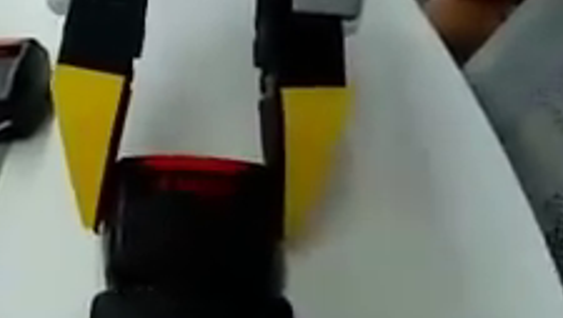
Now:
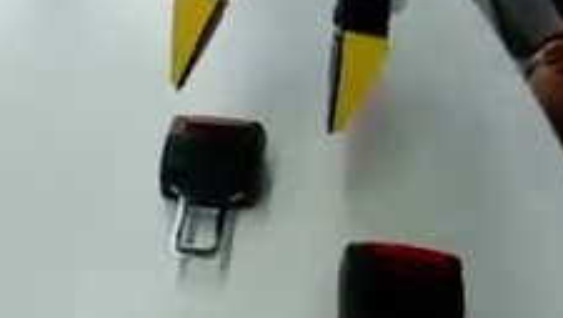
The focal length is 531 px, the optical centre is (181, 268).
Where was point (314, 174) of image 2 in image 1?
hidden
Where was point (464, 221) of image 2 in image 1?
hidden
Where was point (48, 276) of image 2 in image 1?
out of view
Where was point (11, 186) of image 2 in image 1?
out of view
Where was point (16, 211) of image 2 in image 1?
out of view
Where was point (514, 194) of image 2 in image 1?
[374, 97]
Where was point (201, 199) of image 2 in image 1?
out of view
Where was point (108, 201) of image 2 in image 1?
out of view
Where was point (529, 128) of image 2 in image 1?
[399, 29]
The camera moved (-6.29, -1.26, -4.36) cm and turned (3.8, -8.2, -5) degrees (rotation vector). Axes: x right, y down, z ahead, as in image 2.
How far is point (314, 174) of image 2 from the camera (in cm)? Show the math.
In image 1: hidden, so can't triangulate
Estimated depth ~ 27.1 cm
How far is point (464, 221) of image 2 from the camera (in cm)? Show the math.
In image 1: hidden, so can't triangulate
Estimated depth ~ 24.8 cm
